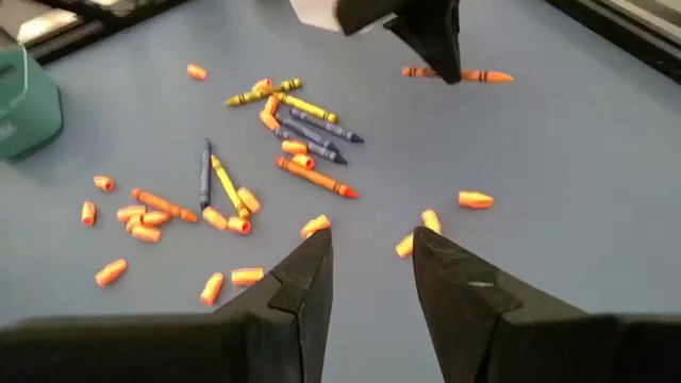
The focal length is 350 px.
### teleop check: sideways distance from claw to the yellow crayon @ (220, 171)? (Unit: cm) No need to be exact.
13 cm left

### The blue crayon @ (330, 127), relative to the gripper: left side or right side?
Left

### I need to know whether the orange crayon @ (315, 177) is less than 10 cm from the hand's fingertips. Answer yes or no.
No

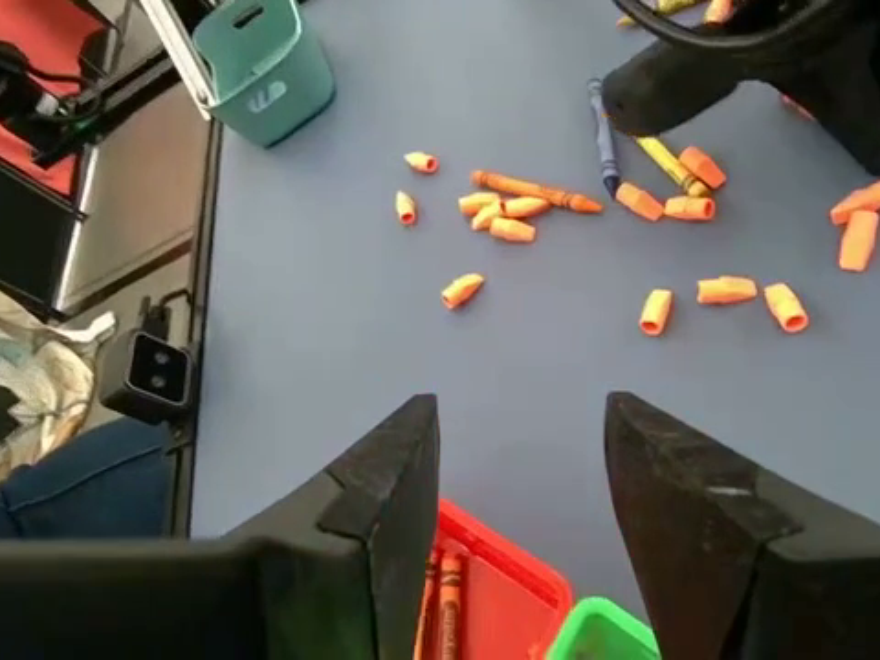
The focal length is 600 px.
### teleop check: sideways distance from claw to the green tray @ (605, 633)? (Unit: cm) No need to be exact.
3 cm right

### The yellow crayon @ (666, 162), relative to the gripper: left side or right side?
Right

### I need to know whether the red tray @ (516, 594) is less than 10 cm from the hand's fingertips. Answer yes or no.
No

